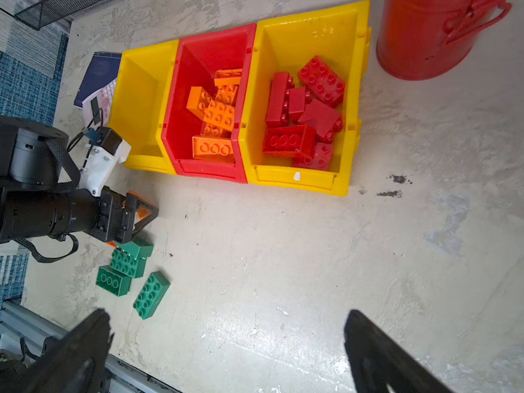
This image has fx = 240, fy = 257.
Out of the red bin @ (431, 26) and the yellow bin @ (329, 33), closest to the camera is the red bin.
The physical width of the yellow bin @ (329, 33) comes out to 4.7 inches.
